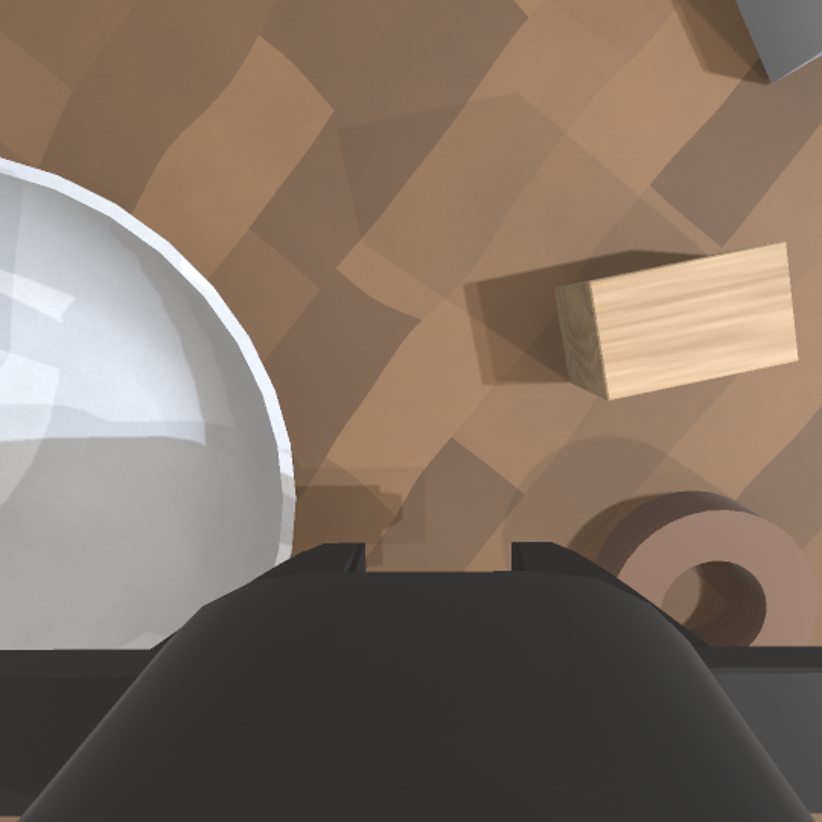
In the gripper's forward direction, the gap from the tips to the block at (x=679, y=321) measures 1.2 centimetres.
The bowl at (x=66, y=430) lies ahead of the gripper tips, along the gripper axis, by 3.9 centimetres.
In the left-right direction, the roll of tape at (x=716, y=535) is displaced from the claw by 7.9 centimetres right.
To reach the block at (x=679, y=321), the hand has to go right.
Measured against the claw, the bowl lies left.
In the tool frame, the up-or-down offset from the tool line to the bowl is 2.2 centimetres up.
